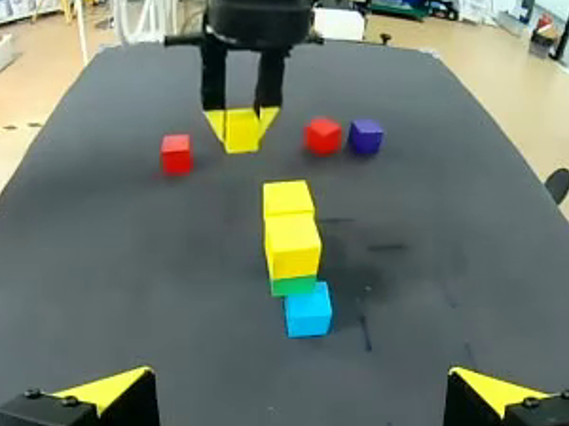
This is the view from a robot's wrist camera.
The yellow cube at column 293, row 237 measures 1.4 in across.
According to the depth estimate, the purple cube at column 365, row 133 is 17.7 in from the camera.
